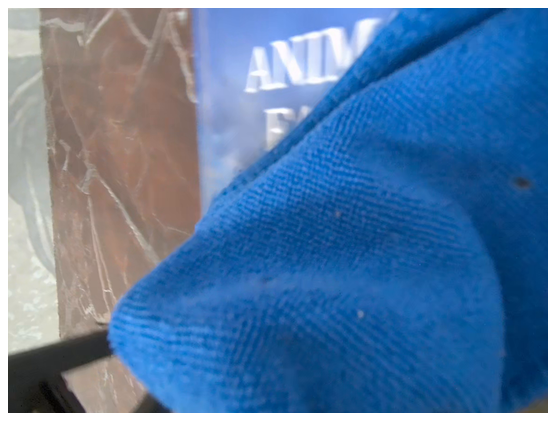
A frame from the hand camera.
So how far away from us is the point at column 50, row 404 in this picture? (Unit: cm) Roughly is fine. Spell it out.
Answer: twelve centimetres
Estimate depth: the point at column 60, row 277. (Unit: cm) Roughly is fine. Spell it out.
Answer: forty centimetres
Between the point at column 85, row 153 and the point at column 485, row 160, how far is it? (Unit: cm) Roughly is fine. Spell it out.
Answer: thirty centimetres
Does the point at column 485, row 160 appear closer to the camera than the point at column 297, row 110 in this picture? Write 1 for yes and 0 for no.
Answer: 1
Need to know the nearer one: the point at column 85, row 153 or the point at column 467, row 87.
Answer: the point at column 467, row 87
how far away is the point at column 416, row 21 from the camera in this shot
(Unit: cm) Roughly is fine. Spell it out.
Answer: seven centimetres
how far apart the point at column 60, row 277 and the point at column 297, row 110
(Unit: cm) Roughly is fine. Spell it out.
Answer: forty centimetres
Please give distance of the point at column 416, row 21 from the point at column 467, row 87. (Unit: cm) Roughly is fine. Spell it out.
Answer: two centimetres
